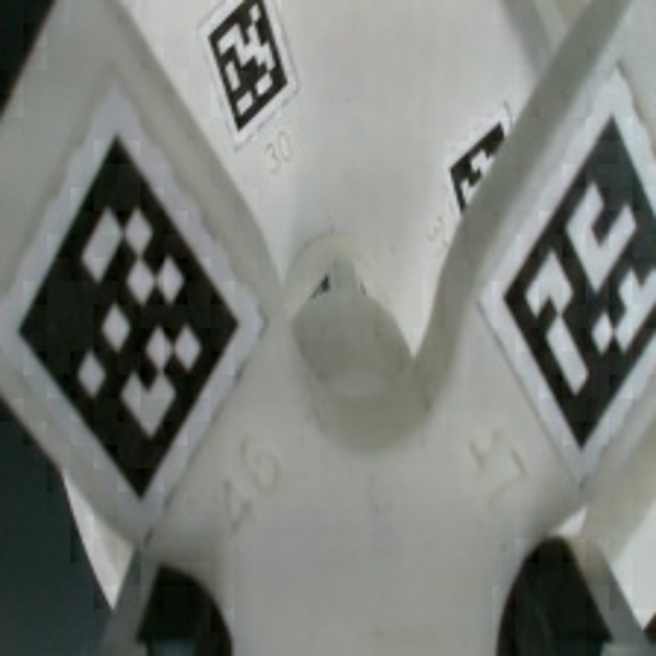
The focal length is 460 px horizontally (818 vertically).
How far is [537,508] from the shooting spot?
0.227ft

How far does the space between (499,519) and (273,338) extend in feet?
0.122

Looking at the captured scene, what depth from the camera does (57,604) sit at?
0.200m

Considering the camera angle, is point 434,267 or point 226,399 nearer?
point 226,399

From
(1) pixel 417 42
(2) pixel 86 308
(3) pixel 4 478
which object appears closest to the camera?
(2) pixel 86 308

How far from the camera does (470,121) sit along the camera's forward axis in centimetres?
17.0

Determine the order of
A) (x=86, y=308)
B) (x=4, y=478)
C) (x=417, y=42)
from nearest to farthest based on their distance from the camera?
(x=86, y=308), (x=417, y=42), (x=4, y=478)

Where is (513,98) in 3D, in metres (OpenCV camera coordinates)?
(0.066, -0.046, 0.169)

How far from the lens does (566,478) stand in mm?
68

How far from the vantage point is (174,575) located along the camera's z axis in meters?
0.069

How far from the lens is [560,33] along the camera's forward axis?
0.516 feet

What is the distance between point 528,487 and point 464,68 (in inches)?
4.71

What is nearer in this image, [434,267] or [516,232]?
[516,232]

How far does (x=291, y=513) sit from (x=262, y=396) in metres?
0.011

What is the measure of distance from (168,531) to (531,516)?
0.175ft

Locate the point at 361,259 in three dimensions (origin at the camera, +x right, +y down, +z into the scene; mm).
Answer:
(11, -13, 172)

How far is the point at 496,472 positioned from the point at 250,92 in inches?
5.10

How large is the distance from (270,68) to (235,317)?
120mm

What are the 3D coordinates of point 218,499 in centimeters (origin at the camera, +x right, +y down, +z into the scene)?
(-1.6, 1.4, 6.6)

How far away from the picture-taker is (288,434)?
0.212 feet

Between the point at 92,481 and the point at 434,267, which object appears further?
the point at 434,267

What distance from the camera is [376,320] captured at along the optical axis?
4.42 inches

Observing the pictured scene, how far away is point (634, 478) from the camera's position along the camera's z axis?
173 millimetres
